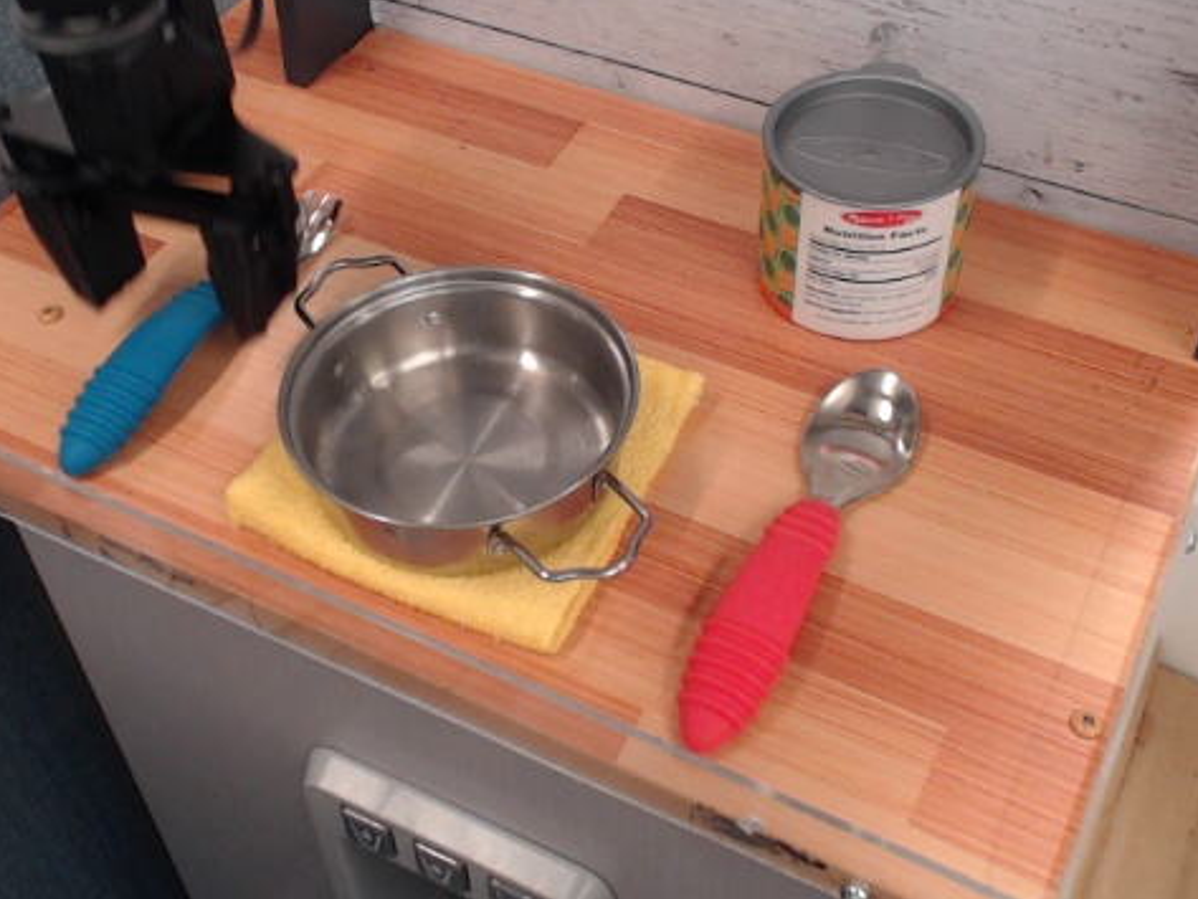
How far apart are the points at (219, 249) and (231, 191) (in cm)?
1.7
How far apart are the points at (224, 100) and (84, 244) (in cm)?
6.7
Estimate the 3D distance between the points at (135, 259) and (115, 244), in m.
0.013
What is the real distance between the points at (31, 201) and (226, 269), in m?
0.064
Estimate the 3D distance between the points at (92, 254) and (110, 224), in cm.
1.2
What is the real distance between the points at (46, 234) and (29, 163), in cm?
2.2
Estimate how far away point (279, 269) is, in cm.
47.7
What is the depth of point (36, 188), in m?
0.456
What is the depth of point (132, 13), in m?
0.405
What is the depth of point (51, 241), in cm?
47.0
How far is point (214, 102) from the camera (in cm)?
45.4
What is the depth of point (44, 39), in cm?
40.1
